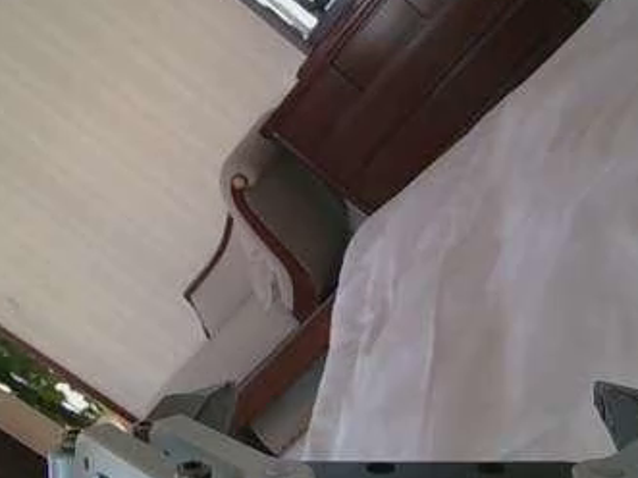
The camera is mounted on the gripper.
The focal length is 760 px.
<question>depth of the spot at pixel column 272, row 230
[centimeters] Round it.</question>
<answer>289</answer>
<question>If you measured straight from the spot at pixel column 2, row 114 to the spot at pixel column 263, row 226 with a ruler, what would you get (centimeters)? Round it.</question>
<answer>161</answer>
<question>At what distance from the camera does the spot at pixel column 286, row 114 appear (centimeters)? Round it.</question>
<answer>293</answer>
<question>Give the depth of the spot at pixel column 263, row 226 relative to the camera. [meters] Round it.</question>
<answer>2.88</answer>
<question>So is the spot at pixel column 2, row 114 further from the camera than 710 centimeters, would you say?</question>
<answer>No.</answer>
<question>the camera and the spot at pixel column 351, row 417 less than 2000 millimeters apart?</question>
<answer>Yes.</answer>
